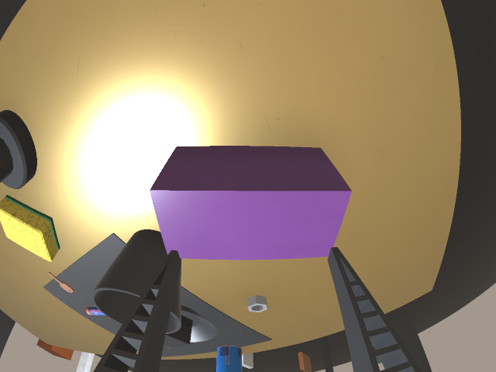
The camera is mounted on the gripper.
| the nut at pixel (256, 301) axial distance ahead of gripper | 8.2 cm. |
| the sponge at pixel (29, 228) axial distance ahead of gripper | 5.2 cm. |
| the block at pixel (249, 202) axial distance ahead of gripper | 2.4 cm. |
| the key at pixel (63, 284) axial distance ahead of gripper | 7.8 cm. |
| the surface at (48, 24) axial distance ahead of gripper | 8.0 cm. |
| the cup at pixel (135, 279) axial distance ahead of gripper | 1.6 cm. |
